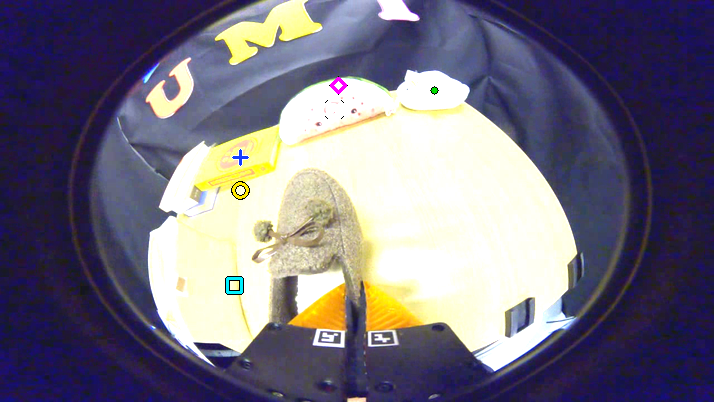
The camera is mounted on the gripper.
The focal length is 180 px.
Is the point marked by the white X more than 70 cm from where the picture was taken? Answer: no
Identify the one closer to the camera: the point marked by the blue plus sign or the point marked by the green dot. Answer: the point marked by the green dot
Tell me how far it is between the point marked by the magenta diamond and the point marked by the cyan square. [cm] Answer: approximately 53.8 cm
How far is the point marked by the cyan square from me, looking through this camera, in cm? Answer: approximately 24.2 cm
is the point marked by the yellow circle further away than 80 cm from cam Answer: no
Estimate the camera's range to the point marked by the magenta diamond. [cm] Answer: approximately 32.8 cm
